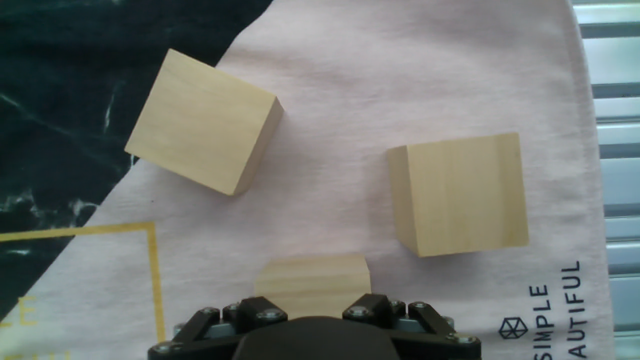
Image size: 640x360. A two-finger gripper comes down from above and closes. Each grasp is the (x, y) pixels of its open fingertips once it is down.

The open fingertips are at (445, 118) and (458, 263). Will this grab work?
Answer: Yes

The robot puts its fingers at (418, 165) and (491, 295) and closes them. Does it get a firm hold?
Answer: No

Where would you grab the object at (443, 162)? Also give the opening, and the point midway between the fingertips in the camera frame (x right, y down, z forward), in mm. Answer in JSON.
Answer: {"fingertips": [[432, 263], [468, 118]], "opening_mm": 88, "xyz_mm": [76, 9, 267]}

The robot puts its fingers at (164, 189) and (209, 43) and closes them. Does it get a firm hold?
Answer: Yes

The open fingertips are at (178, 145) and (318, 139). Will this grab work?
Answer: No

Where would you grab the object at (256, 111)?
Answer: [[176, 194], [248, 60]]

